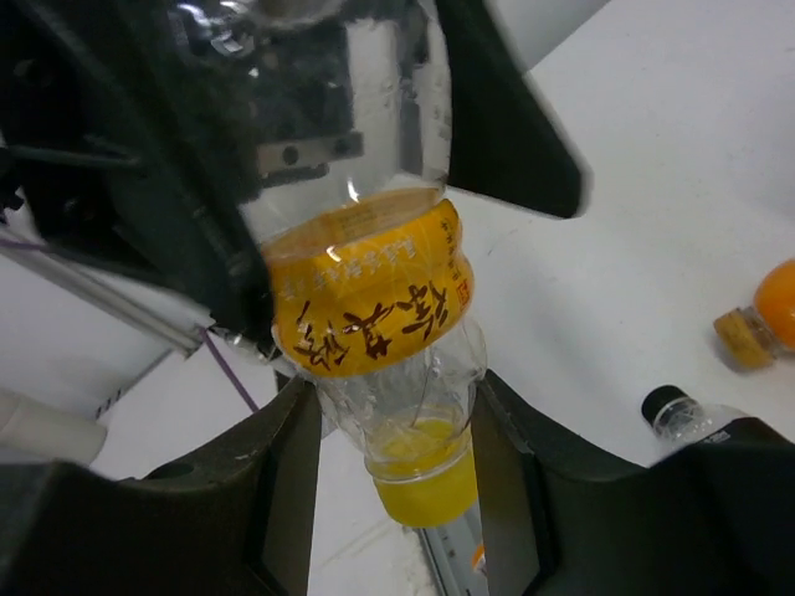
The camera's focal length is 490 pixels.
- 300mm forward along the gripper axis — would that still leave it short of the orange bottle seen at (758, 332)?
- no
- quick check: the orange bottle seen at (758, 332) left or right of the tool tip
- The orange bottle seen at (758, 332) lies to the gripper's right.
